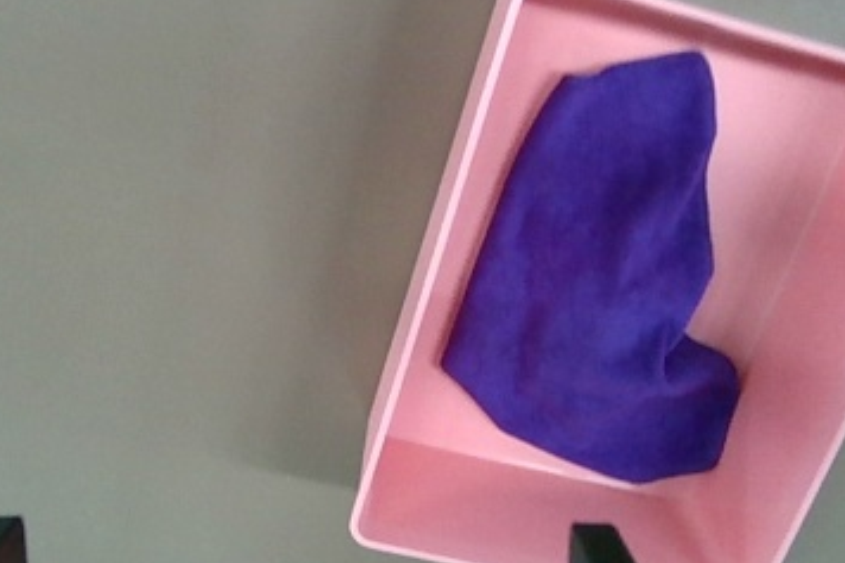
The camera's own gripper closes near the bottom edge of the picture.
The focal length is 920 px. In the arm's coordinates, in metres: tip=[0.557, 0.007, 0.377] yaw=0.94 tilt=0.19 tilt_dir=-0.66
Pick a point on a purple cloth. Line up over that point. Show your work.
Purple cloth: pixel (570, 348)
Going straight down, the gripper lands at: (345, 114)
Gap right in the image: about 0.130 m
Gap up in the image: about -0.138 m
Image right, in the arm's axes = (cos(yaw), sin(yaw)) = (cos(0.94), sin(0.94)) = (0.590, 0.808)
Image up, in the arm's axes = (-sin(yaw), cos(yaw)) = (-0.808, 0.590)
Move = gap right * image right + gap up * image up = 0.130 * (0.590, 0.808) + (-0.138) * (-0.808, 0.590) = (0.188, 0.024) m
Goal = tip + move = (0.557, 0.007) + (0.188, 0.024) = (0.745, 0.031) m
Distance to move = sqrt(0.188^2 + 0.024^2) = 0.190 m
Lined up to begin with (within 0.02 m)? 0.190 >= 0.02, so no
